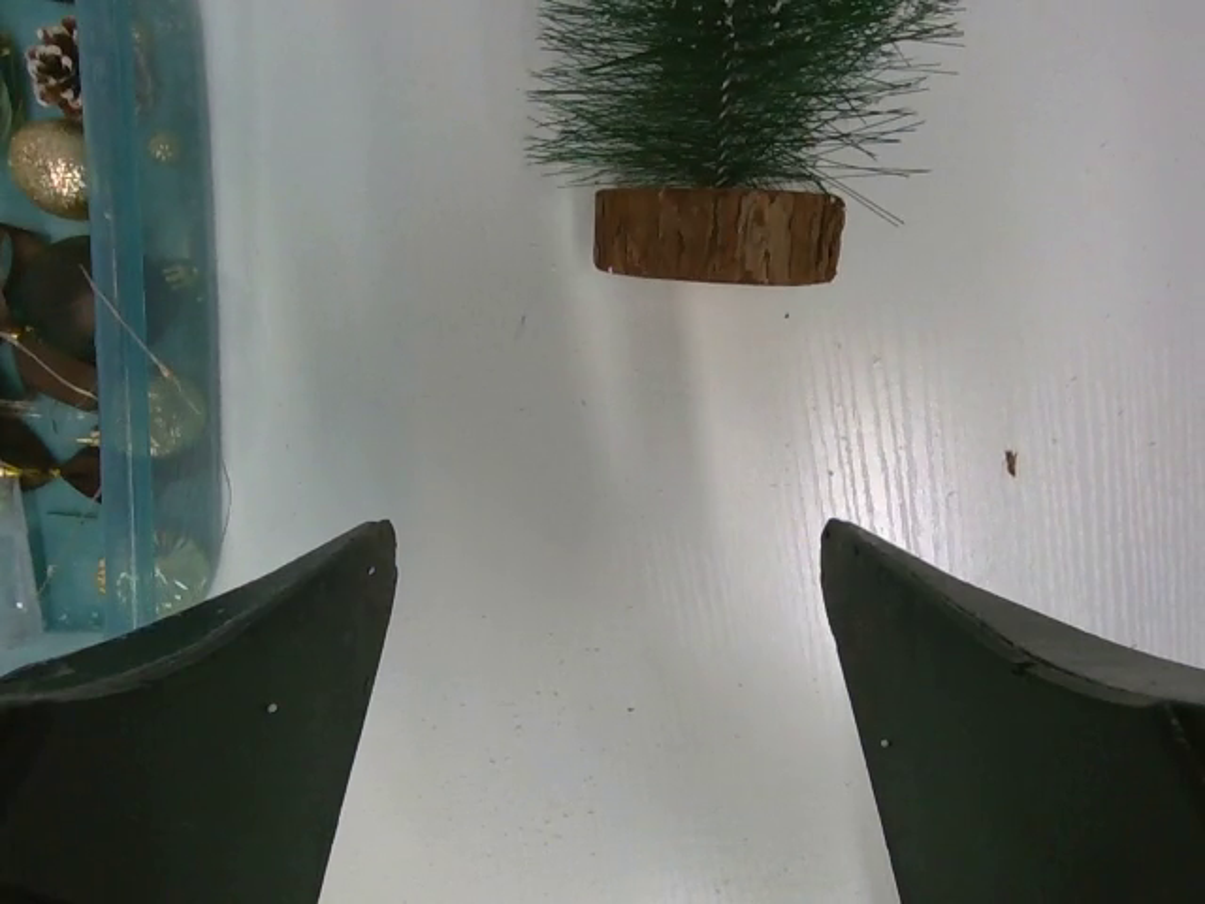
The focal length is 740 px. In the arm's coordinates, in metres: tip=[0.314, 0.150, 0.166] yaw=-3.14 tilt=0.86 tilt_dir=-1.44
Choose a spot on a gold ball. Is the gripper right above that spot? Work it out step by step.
Gold ball: pixel (48, 168)
Where the gripper would land: (667, 483)
Offset right in the picture ≈ -0.240 m
Offset up in the picture ≈ 0.126 m
Picture right, in the arm's axes = (cos(yaw), sin(yaw)) = (cos(-3.14), sin(-3.14)) = (-1.000, -0.002)
Picture up, in the arm's axes = (-sin(yaw), cos(yaw)) = (0.002, -1.000)
Move = offset right * picture right + offset up * picture up = -0.240 * (-1.000, -0.002) + 0.126 * (0.002, -1.000) = (0.240, -0.126) m
Target = tip + move = (0.314, 0.150) + (0.240, -0.126) = (0.554, 0.024) m
Distance to move = sqrt(0.240^2 + (-0.126)^2) = 0.271 m
Lined up (within 0.02 m)? 0.271 >= 0.02, so no
